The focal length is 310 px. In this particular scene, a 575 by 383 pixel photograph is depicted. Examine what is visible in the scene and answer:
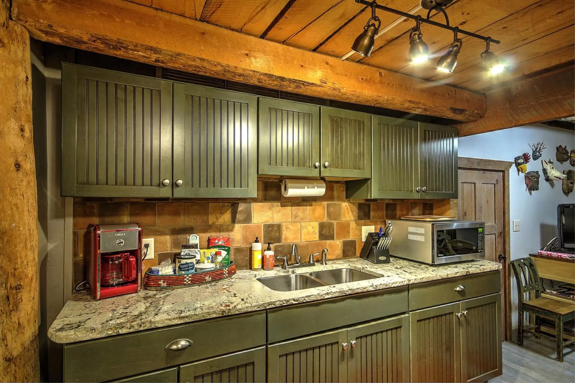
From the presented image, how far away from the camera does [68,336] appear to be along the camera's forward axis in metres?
1.19

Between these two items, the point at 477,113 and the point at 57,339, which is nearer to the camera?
the point at 57,339

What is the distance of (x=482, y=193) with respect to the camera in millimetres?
3193

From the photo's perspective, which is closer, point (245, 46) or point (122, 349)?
point (122, 349)

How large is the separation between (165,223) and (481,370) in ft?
8.27

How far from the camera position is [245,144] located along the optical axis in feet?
6.17

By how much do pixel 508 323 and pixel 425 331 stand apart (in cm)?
199

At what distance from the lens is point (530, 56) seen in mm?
1944

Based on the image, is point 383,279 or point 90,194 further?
point 383,279

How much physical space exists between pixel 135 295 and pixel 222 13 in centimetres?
148

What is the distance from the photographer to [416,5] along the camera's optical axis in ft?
4.68

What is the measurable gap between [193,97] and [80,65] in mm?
537

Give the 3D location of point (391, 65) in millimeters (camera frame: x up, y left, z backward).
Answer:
(842, -690, -2049)

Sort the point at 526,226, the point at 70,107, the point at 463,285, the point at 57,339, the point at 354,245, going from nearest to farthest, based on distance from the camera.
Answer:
the point at 57,339, the point at 70,107, the point at 463,285, the point at 354,245, the point at 526,226

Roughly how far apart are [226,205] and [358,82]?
1.21 metres

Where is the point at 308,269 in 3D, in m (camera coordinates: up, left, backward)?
(-0.57, -0.15, -2.24)

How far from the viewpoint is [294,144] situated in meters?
2.03

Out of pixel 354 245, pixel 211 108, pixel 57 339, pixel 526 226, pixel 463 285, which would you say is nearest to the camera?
pixel 57 339

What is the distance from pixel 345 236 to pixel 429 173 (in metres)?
0.89

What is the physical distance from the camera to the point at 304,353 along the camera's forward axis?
165 cm

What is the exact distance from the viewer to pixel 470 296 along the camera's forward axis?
7.39 ft

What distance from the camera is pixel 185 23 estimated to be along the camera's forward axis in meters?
1.53

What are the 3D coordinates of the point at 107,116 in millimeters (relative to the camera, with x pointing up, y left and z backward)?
(378, 904, -1541)
